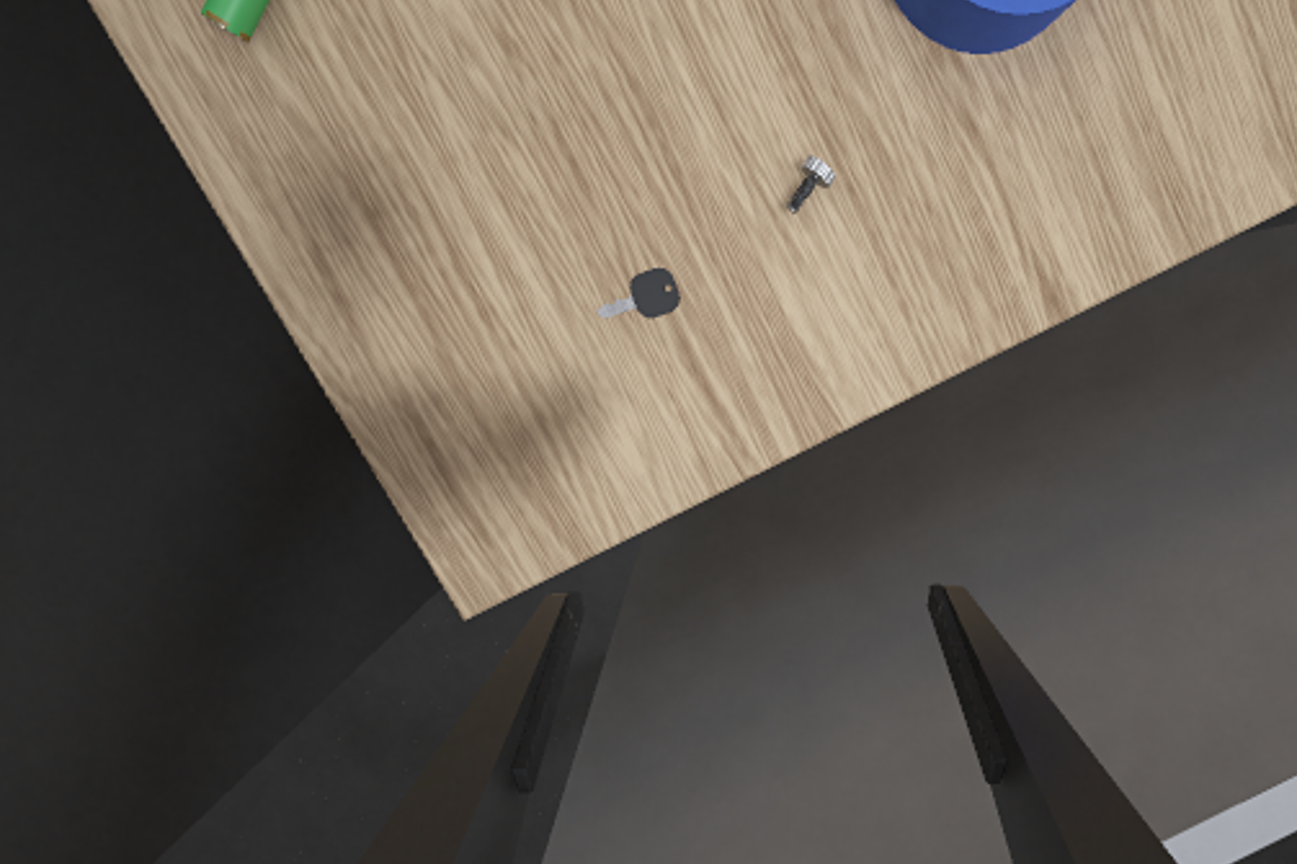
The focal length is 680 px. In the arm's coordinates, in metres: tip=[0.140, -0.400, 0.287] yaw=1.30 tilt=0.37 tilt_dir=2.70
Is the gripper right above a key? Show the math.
Key: at (648, 295)
Spot straight below the gripper: (722, 427)
Error right in the picture ~ -0.040 m
Error up in the picture ~ 0.077 m
Picture right, in the arm's axes = (cos(yaw), sin(yaw)) = (cos(1.30), sin(1.30)) = (0.267, 0.964)
Picture up, in the arm's axes = (-sin(yaw), cos(yaw)) = (-0.964, 0.267)
Move = error right * picture right + error up * picture up = -0.040 * (0.267, 0.964) + 0.077 * (-0.964, 0.267) = (-0.085, -0.018) m
Goal = tip + move = (0.140, -0.400) + (-0.085, -0.018) = (0.055, -0.418) m
Length of the move = sqrt((-0.085)**2 + (-0.018)**2) = 0.087 m
Lined up (within 0.02 m)? 0.087 >= 0.02, so no
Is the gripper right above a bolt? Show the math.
Bolt: at (810, 181)
Spot straight below the gripper: (722, 427)
Error right in the picture ~ 0.051 m
Error up in the picture ~ 0.137 m
Picture right, in the arm's axes = (cos(yaw), sin(yaw)) = (cos(1.30), sin(1.30)) = (0.267, 0.964)
Picture up, in the arm's axes = (-sin(yaw), cos(yaw)) = (-0.964, 0.267)
Move = error right * picture right + error up * picture up = 0.051 * (0.267, 0.964) + 0.137 * (-0.964, 0.267) = (-0.118, 0.086) m
Goal = tip + move = (0.140, -0.400) + (-0.118, 0.086) = (0.022, -0.314) m
Length of the move = sqrt((-0.118)**2 + 0.086**2) = 0.146 m
Lined up (within 0.02 m)? 0.146 >= 0.02, so no
